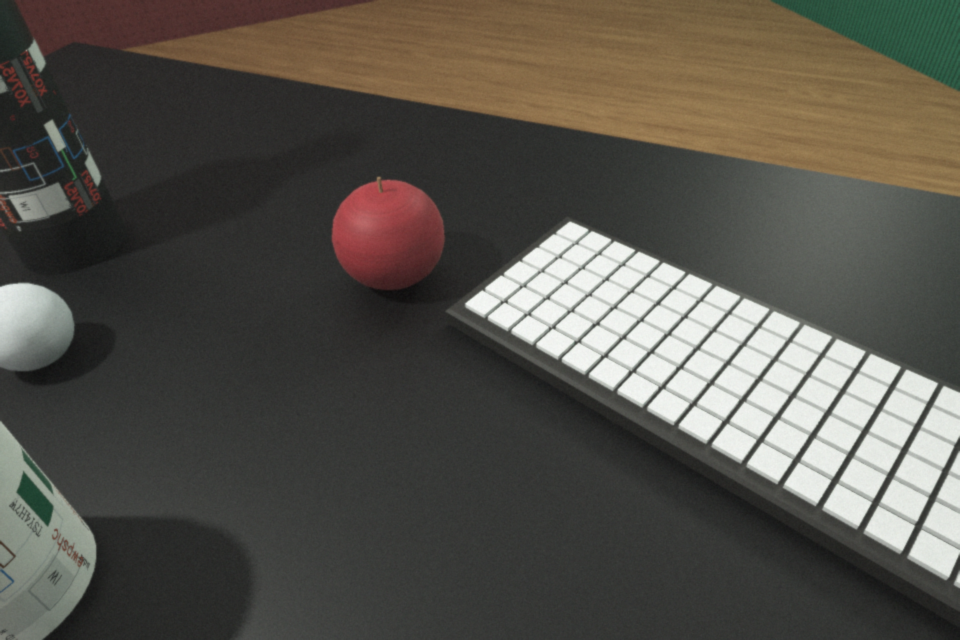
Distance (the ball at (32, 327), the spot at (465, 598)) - 0.301 metres
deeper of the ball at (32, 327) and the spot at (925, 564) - The ball at (32, 327)
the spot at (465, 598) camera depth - 0.325 metres
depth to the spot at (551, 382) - 0.412 metres
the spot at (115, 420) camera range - 0.414 metres
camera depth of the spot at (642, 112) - 2.454 metres
